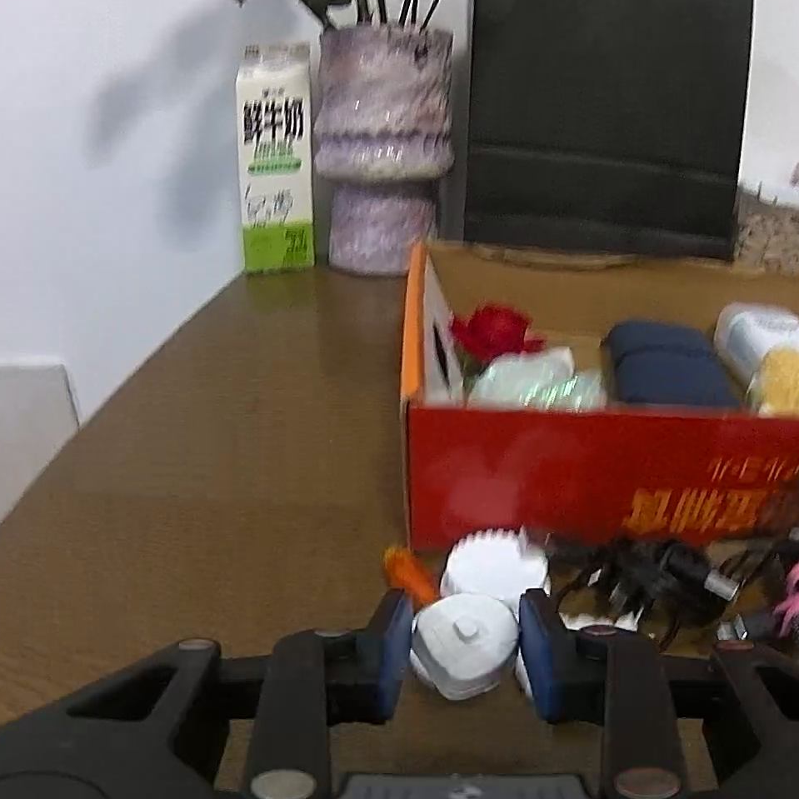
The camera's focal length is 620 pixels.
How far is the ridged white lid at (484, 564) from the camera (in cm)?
22.5
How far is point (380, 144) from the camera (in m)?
0.497
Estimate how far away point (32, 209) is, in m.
0.638
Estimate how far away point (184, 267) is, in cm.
68.6
